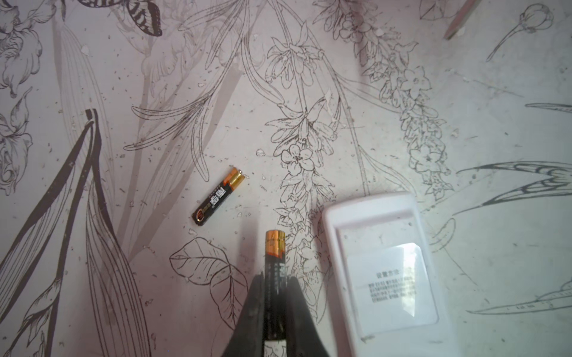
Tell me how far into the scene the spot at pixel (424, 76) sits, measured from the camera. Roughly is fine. roughly 6 inches
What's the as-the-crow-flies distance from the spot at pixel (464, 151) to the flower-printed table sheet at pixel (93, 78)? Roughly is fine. roughly 11 inches
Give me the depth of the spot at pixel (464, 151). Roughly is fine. roughly 5 inches
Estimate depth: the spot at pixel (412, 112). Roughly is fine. roughly 5 inches
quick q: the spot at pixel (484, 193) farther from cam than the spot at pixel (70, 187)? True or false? false
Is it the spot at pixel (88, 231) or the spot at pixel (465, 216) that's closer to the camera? the spot at pixel (465, 216)
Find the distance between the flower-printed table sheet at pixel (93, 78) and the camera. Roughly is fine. roughly 7 inches
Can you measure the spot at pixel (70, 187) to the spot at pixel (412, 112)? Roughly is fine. roughly 10 inches
